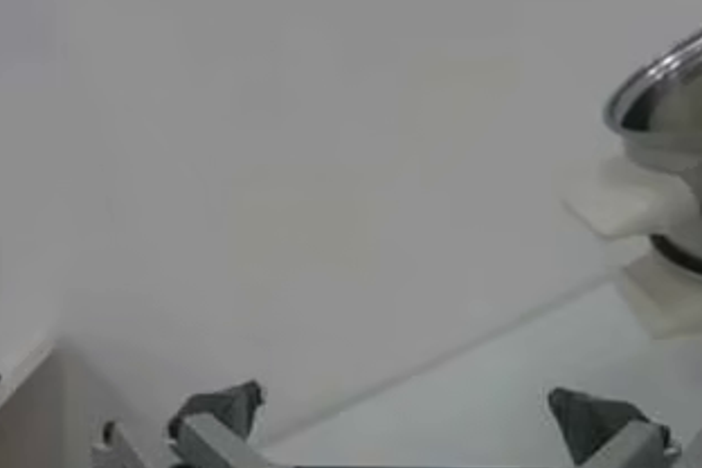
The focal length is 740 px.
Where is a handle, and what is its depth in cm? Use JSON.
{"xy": [633, 201], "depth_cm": 36.4}
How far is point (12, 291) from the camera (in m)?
0.716
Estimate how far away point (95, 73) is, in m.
0.666
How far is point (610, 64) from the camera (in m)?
0.675
